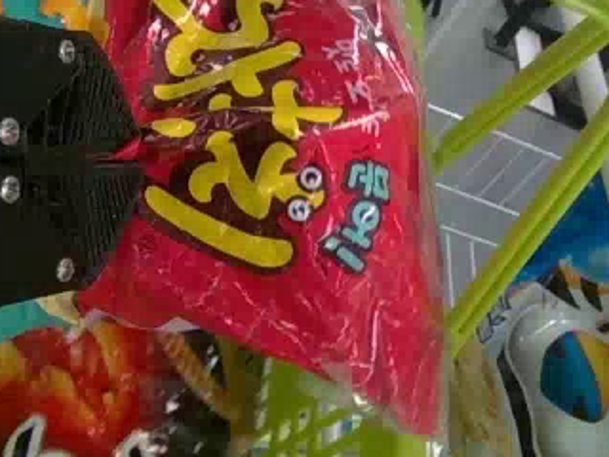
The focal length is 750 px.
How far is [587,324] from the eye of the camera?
439 millimetres

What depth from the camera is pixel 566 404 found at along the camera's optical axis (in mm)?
431

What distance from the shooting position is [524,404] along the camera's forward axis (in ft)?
1.490

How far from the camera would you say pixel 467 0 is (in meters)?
0.476

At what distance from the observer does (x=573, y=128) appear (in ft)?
6.827

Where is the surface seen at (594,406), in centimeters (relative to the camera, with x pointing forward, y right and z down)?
(41.8, 16.4, 10.1)

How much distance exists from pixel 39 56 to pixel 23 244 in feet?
0.112

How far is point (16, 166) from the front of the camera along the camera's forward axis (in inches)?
5.42

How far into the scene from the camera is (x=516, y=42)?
2220 millimetres

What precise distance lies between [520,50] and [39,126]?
88.27 inches

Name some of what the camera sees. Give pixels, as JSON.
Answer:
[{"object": "red snack bag", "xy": [295, 189]}]

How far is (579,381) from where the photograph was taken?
1.407 ft

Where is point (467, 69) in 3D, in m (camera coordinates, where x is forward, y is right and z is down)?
(2.056, 0.459, -0.449)
